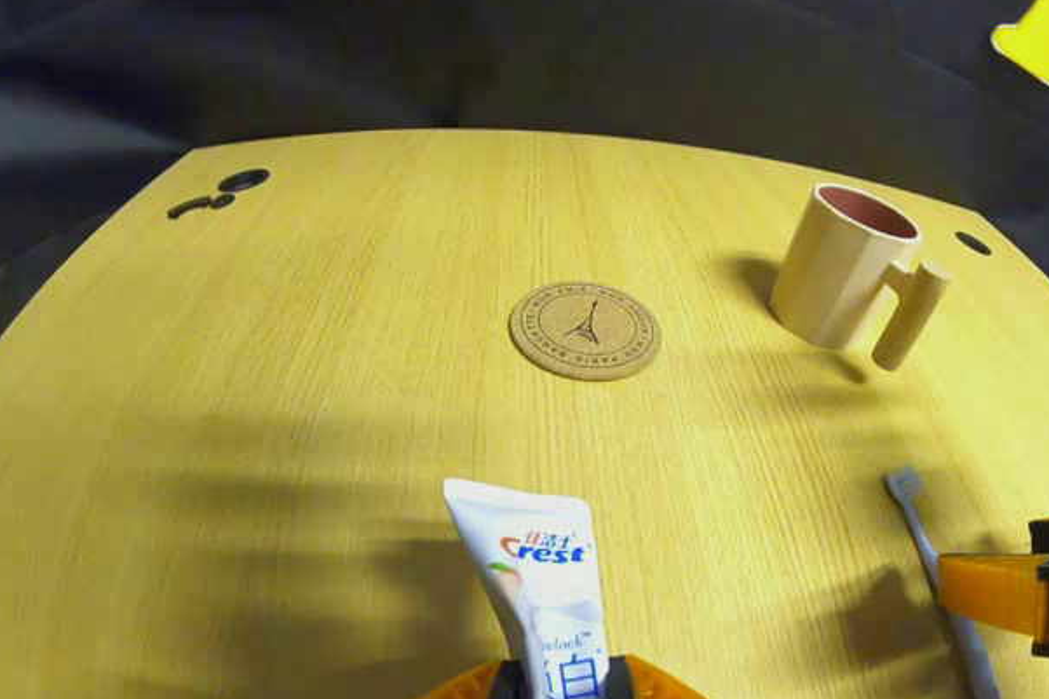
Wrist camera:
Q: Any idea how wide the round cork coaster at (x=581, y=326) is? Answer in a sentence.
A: The real-world width of the round cork coaster at (x=581, y=326) is close to 88 mm.
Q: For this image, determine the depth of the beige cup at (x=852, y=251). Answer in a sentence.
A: The camera is separated from the beige cup at (x=852, y=251) by 291 mm.
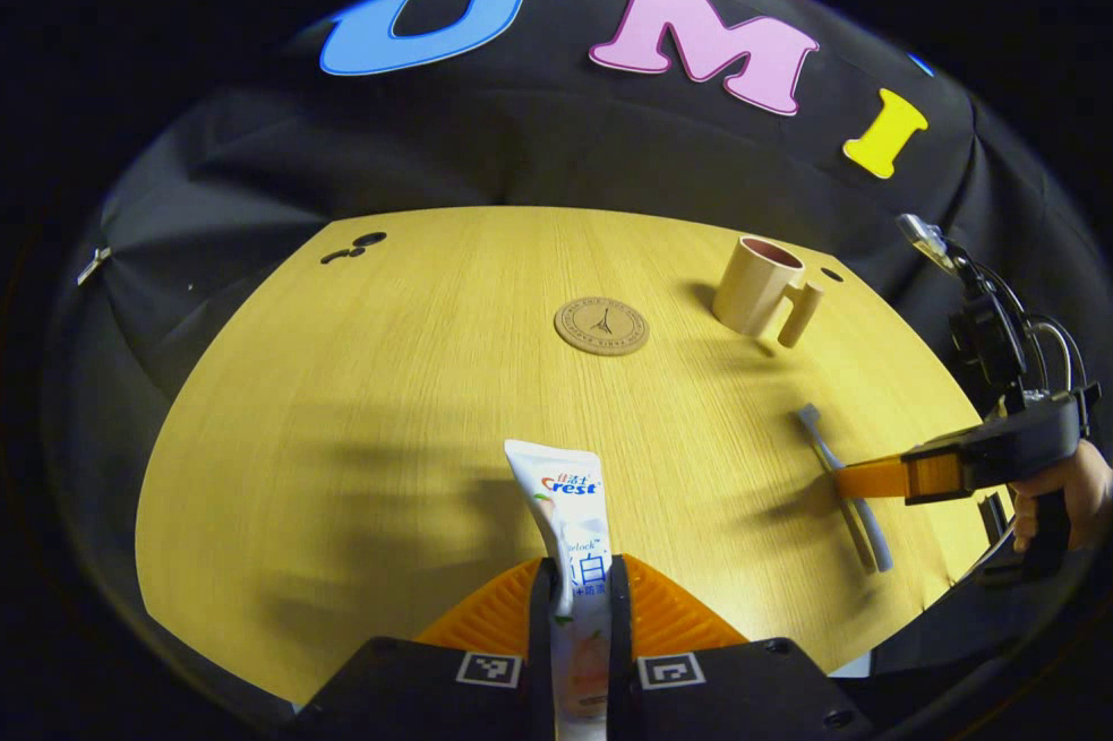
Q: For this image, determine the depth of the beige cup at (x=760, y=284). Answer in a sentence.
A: The camera is separated from the beige cup at (x=760, y=284) by 318 mm.
